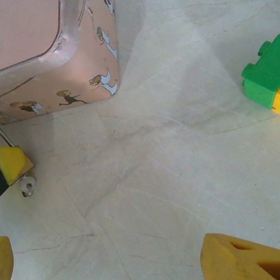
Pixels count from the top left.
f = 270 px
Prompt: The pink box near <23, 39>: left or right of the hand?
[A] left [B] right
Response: [A]

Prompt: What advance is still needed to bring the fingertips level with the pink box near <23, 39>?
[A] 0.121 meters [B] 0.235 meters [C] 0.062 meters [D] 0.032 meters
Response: [A]

